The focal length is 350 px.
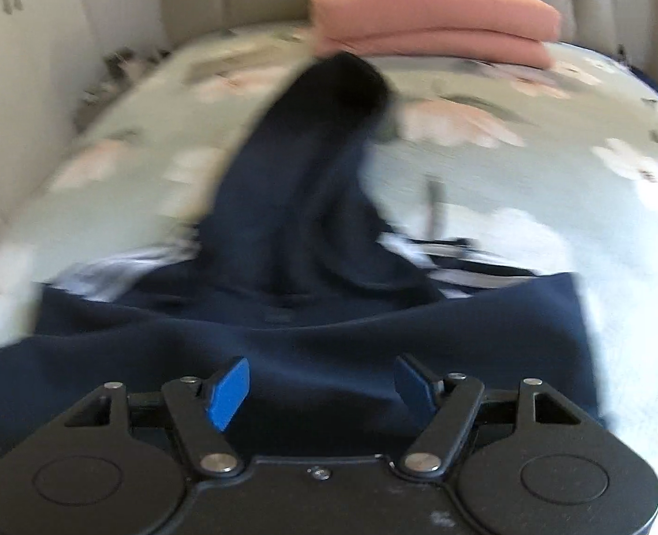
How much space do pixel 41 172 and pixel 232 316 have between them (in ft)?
4.714

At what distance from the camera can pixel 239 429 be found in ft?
0.485

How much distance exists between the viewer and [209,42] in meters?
0.980

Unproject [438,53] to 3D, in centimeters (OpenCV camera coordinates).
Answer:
(24.9, -48.7, 65.6)

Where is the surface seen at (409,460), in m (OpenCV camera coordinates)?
(0.015, 0.035, 0.055)

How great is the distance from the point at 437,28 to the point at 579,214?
59.1 centimetres

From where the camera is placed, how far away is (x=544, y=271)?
0.788ft

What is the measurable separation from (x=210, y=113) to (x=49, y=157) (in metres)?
1.138

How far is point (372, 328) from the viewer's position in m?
0.170

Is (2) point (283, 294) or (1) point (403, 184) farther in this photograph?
(1) point (403, 184)

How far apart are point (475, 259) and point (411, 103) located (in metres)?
0.333

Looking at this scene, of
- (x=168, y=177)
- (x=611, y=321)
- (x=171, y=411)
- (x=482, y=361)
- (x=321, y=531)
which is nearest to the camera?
(x=321, y=531)

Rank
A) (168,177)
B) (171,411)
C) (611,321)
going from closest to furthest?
(171,411), (611,321), (168,177)

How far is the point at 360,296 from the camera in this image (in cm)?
22.9

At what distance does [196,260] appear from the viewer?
0.814 feet

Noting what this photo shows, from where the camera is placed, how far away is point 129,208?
0.352m

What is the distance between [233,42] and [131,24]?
755 mm

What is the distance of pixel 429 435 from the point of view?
0.209 ft

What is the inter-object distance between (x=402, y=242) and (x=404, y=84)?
0.408 metres

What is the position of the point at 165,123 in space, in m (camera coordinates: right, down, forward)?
(-0.281, -0.249, 0.516)

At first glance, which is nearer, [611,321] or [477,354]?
[477,354]

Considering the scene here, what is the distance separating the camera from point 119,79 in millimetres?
1153

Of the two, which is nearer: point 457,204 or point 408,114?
point 457,204
